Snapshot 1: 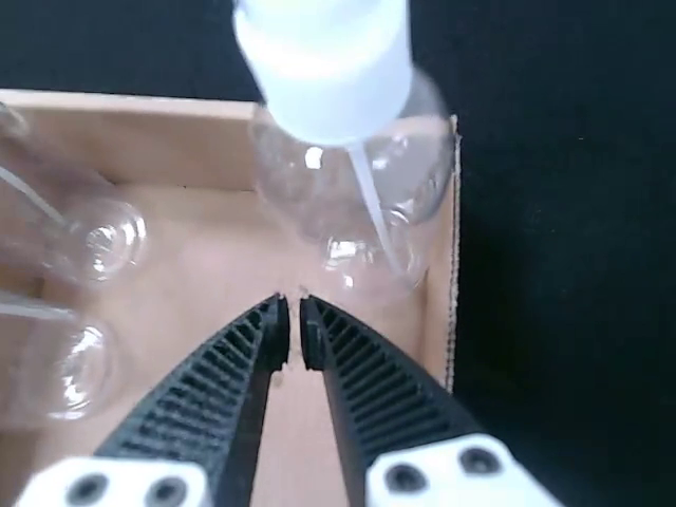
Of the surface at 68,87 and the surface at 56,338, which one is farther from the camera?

the surface at 68,87

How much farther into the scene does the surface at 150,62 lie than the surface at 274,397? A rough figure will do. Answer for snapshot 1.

about 52 millimeters

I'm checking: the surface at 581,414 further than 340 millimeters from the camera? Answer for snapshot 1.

no

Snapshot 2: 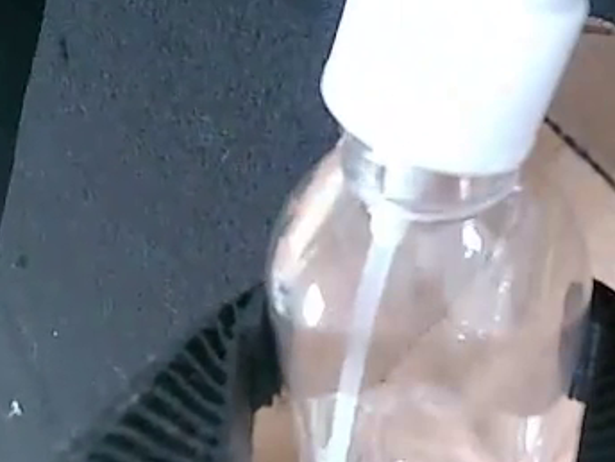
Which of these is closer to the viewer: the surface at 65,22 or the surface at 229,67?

the surface at 229,67

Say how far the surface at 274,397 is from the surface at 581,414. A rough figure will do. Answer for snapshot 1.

about 99 millimeters

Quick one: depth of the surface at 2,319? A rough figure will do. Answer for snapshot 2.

about 430 millimeters

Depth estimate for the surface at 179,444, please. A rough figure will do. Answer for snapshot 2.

about 100 millimeters

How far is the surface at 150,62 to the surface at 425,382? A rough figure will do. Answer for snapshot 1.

about 191 millimeters

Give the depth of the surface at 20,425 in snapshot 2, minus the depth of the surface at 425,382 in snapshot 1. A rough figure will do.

342 millimeters

